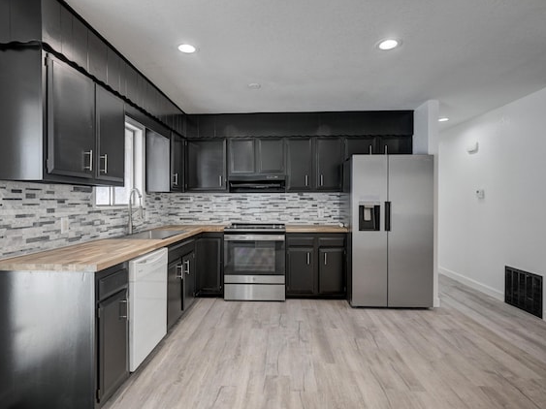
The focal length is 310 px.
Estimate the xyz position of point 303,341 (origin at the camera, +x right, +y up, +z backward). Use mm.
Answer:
(276, -1268, -2872)

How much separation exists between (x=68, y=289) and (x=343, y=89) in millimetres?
3136

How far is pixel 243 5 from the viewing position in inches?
77.1

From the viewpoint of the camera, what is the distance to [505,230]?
405cm

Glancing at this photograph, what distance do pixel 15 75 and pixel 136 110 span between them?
1175 millimetres

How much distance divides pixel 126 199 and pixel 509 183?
4708mm

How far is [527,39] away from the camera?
93.8 inches

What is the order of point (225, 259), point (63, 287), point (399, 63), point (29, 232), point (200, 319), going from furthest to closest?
point (225, 259)
point (200, 319)
point (399, 63)
point (29, 232)
point (63, 287)

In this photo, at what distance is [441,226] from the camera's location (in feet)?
18.4

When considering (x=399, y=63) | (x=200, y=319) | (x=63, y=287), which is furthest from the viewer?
(x=200, y=319)

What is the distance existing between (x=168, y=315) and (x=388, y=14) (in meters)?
3.02

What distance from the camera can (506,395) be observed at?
208 centimetres

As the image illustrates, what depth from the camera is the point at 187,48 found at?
2512 millimetres

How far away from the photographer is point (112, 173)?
2505 mm

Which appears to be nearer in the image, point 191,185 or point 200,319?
point 200,319

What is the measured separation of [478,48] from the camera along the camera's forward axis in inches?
99.9

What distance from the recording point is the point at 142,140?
3.80 meters

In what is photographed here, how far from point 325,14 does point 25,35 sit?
1.79 m

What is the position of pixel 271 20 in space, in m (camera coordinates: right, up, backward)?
(-0.01, 1.26, -2.13)

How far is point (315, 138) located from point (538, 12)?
8.67 ft

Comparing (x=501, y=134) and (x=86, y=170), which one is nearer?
(x=86, y=170)

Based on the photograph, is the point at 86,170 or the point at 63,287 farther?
the point at 86,170

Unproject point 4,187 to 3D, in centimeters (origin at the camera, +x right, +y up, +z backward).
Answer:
(-164, 10, -188)
